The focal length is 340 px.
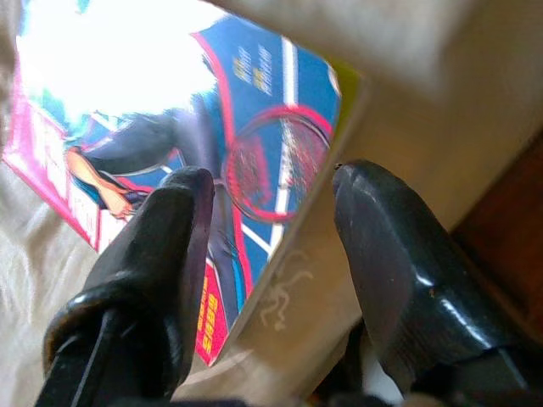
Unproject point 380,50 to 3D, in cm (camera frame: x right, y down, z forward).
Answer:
(3.6, -5.0, 11.1)

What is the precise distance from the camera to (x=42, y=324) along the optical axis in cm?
20.6

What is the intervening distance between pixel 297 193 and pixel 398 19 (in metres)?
0.066

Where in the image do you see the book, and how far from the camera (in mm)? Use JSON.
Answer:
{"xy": [262, 143], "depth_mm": 123}

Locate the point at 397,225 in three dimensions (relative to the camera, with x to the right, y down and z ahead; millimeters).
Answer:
(24, 5, 64)

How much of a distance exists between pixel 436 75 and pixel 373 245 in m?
0.073

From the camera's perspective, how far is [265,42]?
4.61 inches

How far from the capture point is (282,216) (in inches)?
4.92

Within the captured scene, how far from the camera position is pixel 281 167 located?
121 mm

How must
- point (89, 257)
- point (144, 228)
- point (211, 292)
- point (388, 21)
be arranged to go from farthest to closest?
point (89, 257) > point (211, 292) > point (388, 21) > point (144, 228)

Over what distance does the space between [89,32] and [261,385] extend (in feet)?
0.615

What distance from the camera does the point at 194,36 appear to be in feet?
0.420

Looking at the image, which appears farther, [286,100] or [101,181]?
[101,181]

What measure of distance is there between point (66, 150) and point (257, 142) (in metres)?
0.118

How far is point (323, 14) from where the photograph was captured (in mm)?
114

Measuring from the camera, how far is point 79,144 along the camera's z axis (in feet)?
0.566

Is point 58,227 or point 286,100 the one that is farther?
point 58,227

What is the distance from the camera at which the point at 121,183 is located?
16.1 cm
